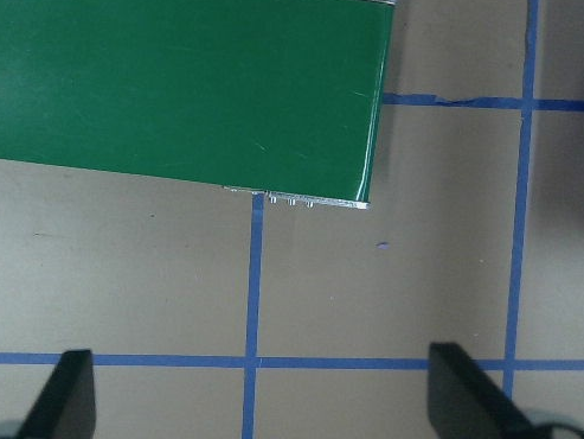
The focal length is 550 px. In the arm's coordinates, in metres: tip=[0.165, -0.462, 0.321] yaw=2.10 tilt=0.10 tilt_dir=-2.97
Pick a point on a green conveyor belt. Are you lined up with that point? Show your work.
Green conveyor belt: pixel (108, 71)
Going straight down, the gripper lands at: (218, 218)
Error right in the image ≈ -0.083 m
Error up in the image ≈ 0.120 m
Image right, in the arm's axes = (cos(yaw), sin(yaw)) = (cos(2.10), sin(2.10)) = (-0.505, 0.863)
Image up, in the arm's axes = (-sin(yaw), cos(yaw)) = (-0.863, -0.505)
Move = error right × image right + error up × image up = -0.083 × (-0.505, 0.863) + 0.120 × (-0.863, -0.505) = (-0.062, -0.132) m
Goal = tip + move = (0.165, -0.462) + (-0.062, -0.132) = (0.103, -0.594) m
Distance to move = √((-0.062)² + (-0.132)²) = 0.146 m
Lined up (within 0.02 m)? 0.146 ≥ 0.02, so no
